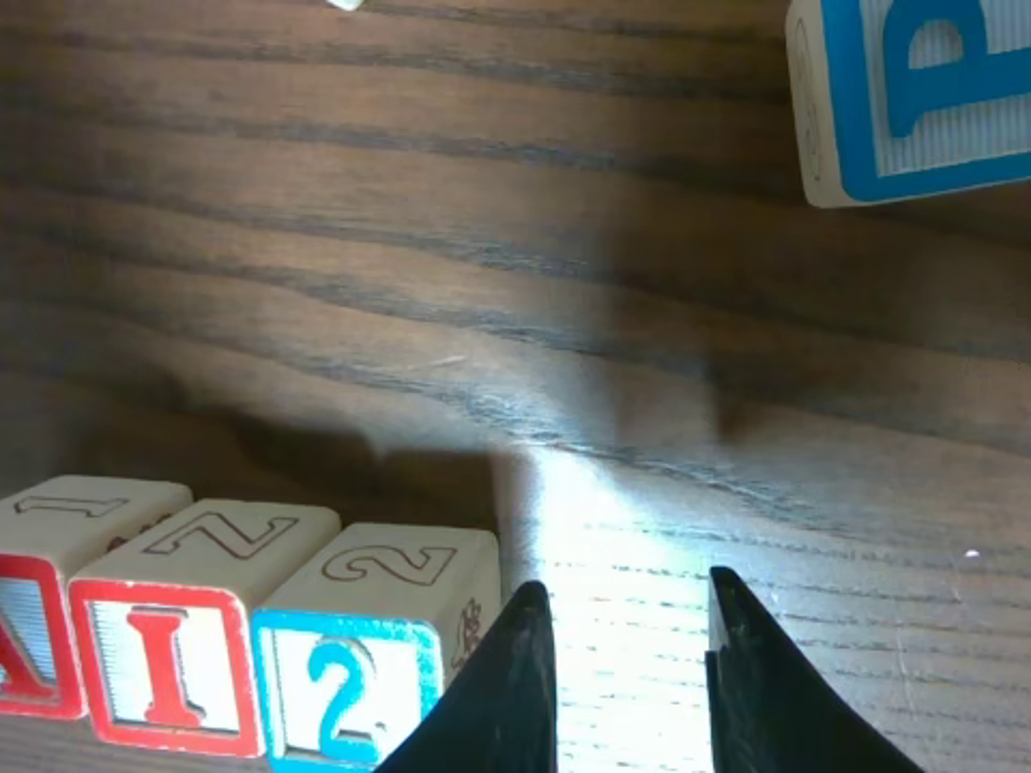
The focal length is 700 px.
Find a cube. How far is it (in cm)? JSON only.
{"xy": [5, 555], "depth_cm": 10.5}
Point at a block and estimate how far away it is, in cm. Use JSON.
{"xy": [168, 598], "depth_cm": 10.3}
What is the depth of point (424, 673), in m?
0.100
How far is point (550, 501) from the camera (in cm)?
12.4
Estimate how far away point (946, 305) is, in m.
0.108
